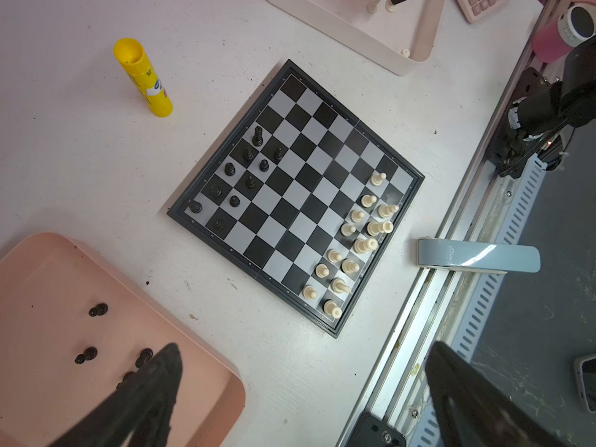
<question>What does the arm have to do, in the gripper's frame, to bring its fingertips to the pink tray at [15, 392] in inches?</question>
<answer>11.5 inches to the left, then 7.1 inches down, then 3.9 inches forward</answer>
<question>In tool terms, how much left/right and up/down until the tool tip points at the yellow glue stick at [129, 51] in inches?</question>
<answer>6.2 inches to the left, then 4.3 inches up</answer>
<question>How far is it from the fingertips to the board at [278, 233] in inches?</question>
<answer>9.0 inches</answer>
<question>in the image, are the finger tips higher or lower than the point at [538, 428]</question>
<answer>higher</answer>
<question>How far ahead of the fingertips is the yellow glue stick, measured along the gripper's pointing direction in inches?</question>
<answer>8.5 inches</answer>
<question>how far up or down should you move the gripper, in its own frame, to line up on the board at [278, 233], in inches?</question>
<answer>2.9 inches down</answer>
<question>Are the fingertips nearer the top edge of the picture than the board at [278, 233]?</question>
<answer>no</answer>
